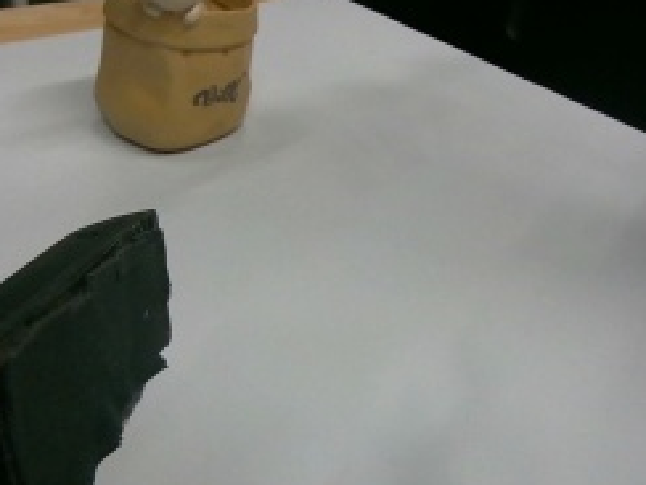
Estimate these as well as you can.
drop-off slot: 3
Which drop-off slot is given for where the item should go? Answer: The drop-off slot given is 3.
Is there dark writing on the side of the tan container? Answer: Yes, there is dark writing on its side.
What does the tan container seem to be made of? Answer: It seems to be made of a hard moulded material, such as ceramic or resin.
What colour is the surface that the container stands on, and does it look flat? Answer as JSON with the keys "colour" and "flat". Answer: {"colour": "white", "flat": true}
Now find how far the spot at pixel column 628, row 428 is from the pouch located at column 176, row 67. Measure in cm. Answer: Around 26.9 cm, point to point.
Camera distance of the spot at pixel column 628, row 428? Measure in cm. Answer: I'd say 23.1 cm.
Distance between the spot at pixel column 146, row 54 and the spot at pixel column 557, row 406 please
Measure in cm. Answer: I'd say 25.2 cm.
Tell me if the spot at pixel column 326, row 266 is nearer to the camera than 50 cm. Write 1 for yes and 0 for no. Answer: 1
